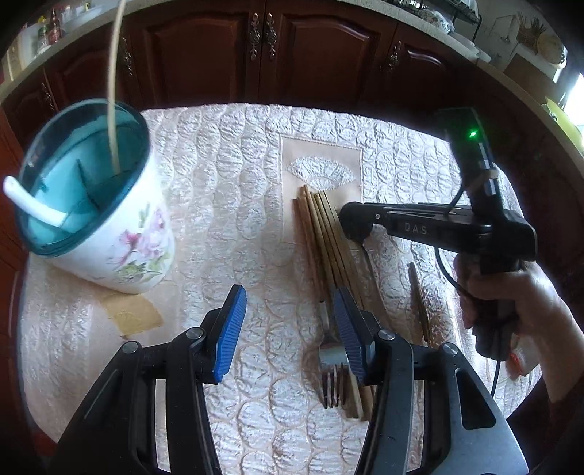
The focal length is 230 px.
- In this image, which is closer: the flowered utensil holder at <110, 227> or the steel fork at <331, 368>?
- The flowered utensil holder.
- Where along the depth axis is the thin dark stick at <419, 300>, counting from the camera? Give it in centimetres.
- About 20.3 cm.
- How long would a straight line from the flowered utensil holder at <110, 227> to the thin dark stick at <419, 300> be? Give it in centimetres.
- About 26.9 cm.
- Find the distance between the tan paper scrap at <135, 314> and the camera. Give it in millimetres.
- About 163 mm.
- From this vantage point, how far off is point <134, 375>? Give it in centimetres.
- About 5.1 cm.
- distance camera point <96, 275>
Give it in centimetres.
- About 11.1 cm.
